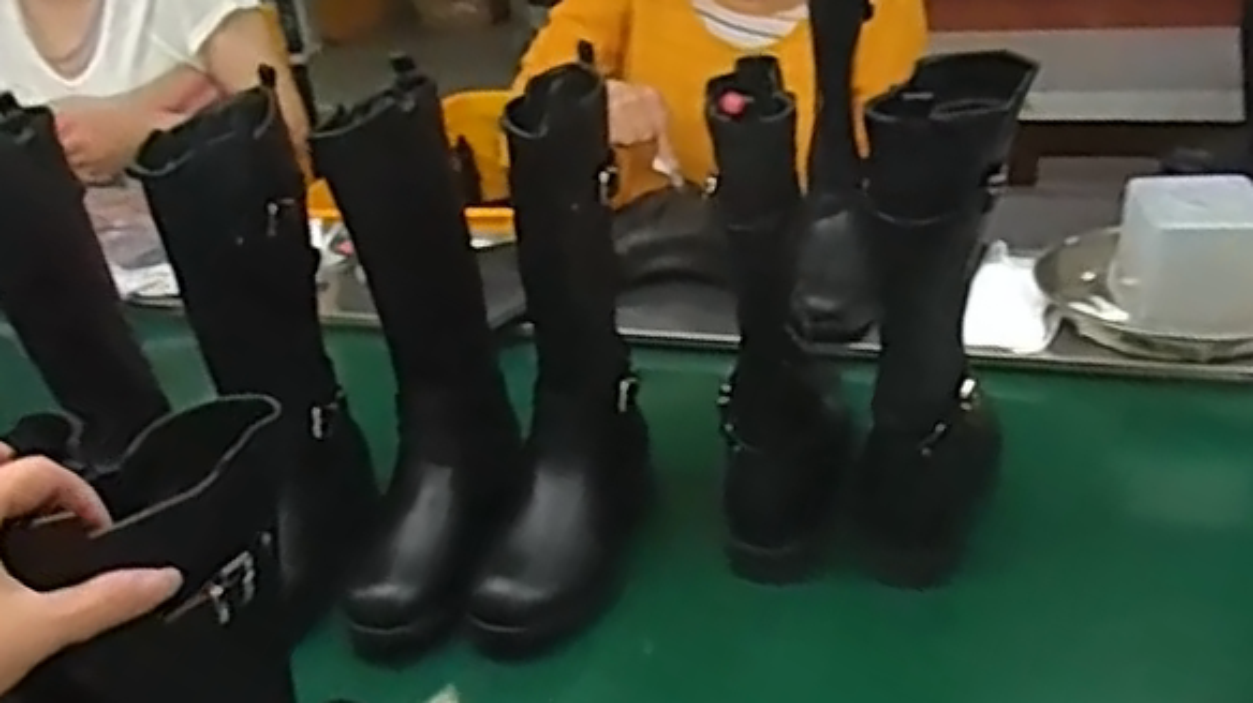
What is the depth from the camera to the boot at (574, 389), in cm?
84.8
